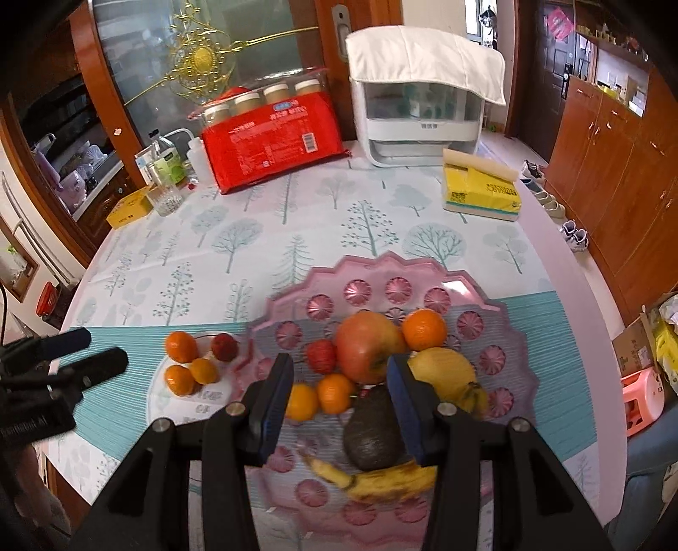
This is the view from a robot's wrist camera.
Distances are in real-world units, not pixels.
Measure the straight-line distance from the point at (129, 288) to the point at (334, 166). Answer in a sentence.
The direct distance between the point at (129, 288) and the point at (334, 166) works out to 50.6 centimeters.
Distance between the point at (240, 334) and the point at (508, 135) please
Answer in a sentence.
The direct distance between the point at (240, 334) and the point at (508, 135) works out to 342.7 centimeters.
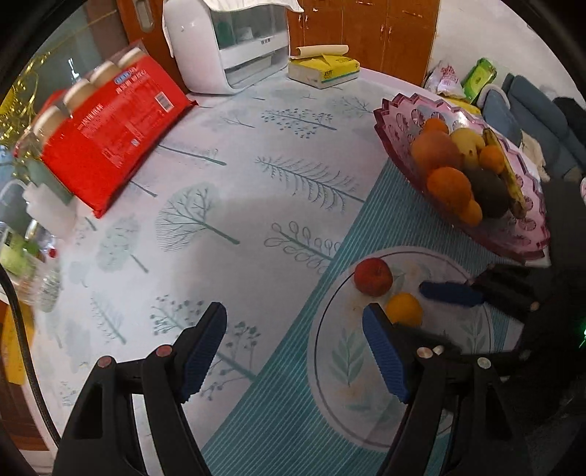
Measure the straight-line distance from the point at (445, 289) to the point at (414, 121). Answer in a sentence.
The direct distance between the point at (445, 289) and the point at (414, 121) works out to 24.6 centimeters.
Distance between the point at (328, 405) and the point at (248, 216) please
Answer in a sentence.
The direct distance between the point at (328, 405) and the point at (248, 216) works out to 20.0 centimeters.
